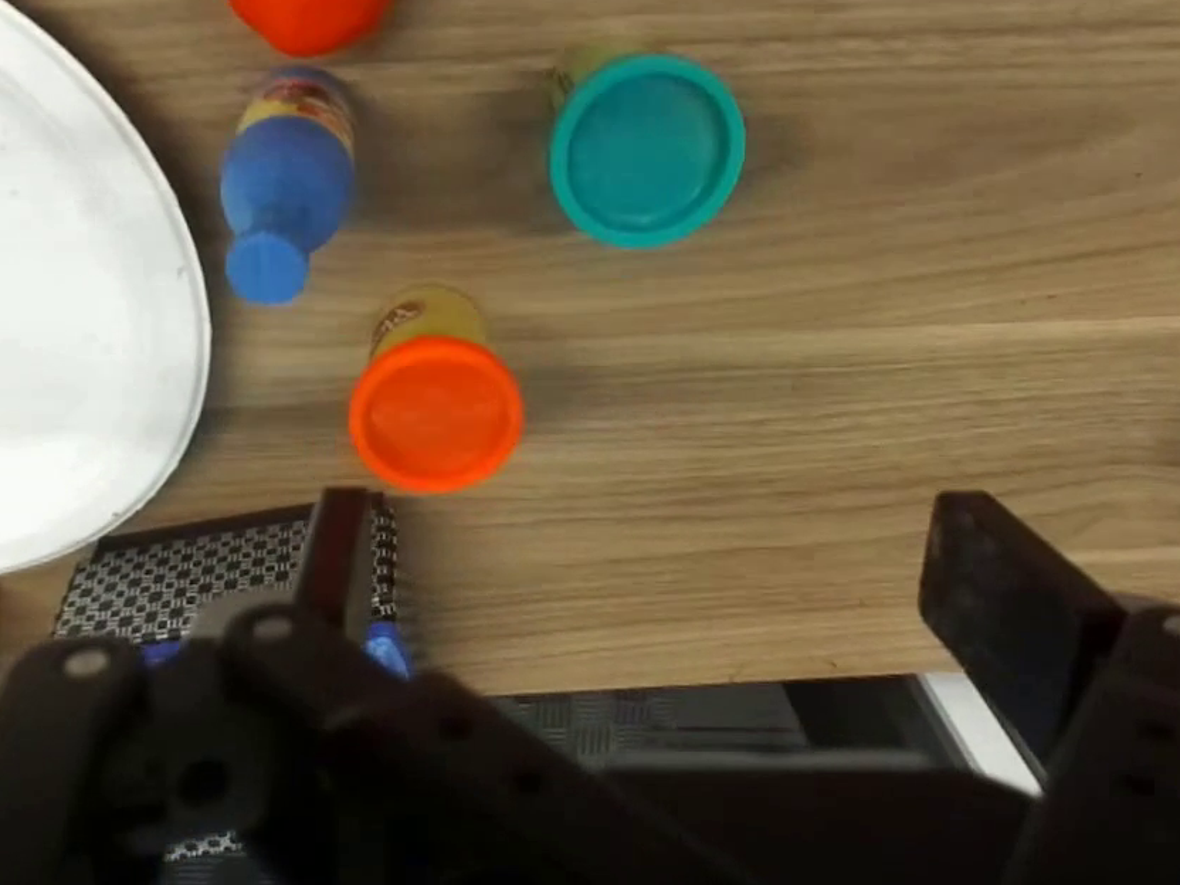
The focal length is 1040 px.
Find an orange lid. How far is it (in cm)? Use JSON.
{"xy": [434, 403], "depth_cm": 30.0}
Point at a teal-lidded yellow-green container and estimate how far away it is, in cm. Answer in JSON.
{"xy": [650, 126], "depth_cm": 27.0}
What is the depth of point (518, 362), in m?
0.36
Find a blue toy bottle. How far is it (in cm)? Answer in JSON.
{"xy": [290, 159], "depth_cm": 24.2}
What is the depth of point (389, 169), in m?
0.32
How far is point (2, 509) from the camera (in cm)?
36.6
